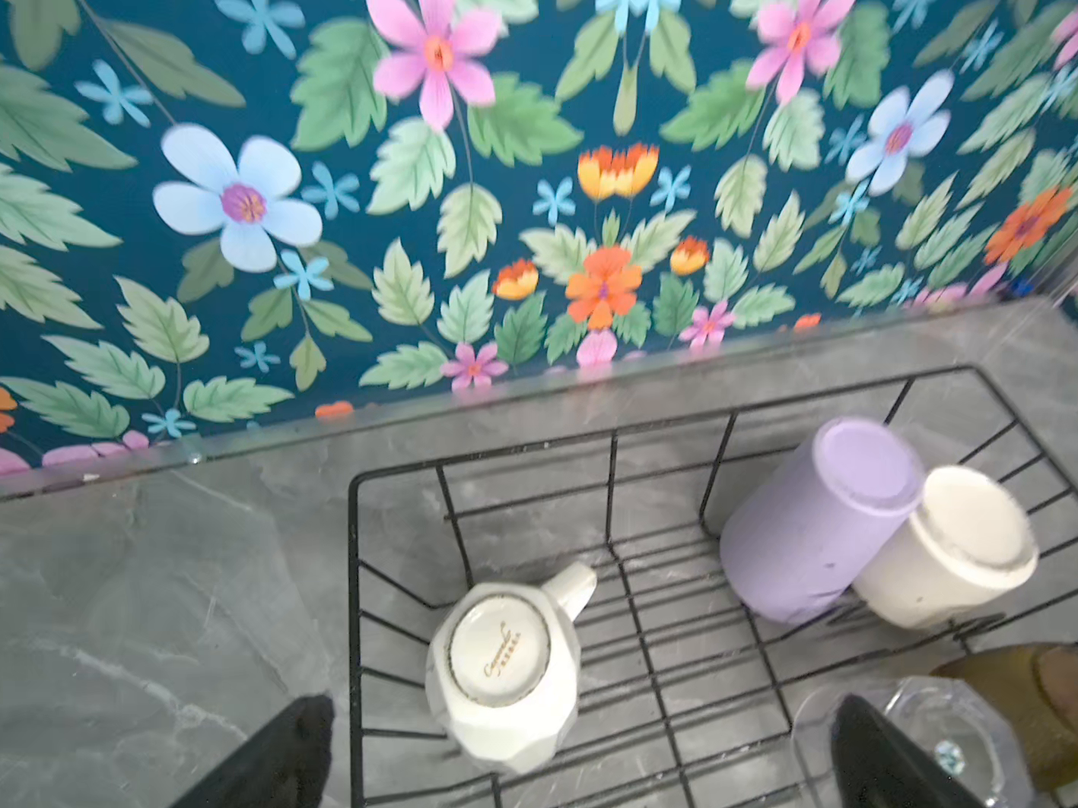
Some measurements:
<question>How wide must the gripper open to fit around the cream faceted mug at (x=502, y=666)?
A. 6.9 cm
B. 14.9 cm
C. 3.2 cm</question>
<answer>A.</answer>
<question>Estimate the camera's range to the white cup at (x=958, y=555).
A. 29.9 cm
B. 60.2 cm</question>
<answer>A.</answer>
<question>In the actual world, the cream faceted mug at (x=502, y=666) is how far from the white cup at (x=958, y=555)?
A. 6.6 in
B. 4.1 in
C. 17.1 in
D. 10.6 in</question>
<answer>D.</answer>
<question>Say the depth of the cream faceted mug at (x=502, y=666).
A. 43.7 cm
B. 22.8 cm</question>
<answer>B.</answer>
